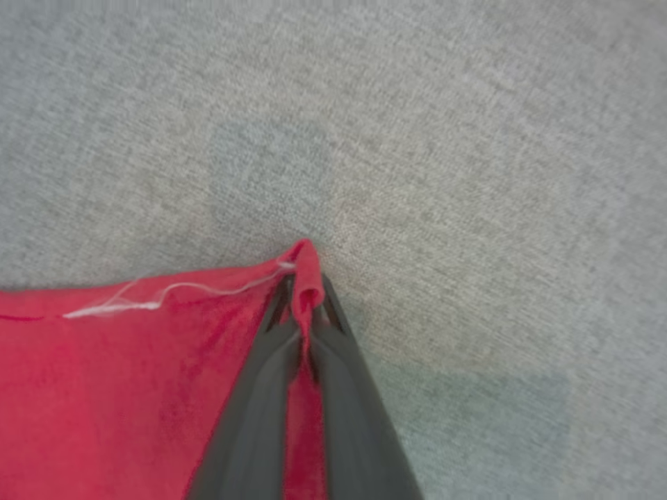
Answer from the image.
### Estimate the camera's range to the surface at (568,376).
4.3 inches

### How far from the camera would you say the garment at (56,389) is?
3.4 inches

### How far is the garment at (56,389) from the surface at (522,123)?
5.9 inches

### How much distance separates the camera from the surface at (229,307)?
3.5 inches

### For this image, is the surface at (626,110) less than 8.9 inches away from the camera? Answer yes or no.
yes

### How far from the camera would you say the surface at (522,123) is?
3.9 inches

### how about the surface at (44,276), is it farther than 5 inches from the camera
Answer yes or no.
no

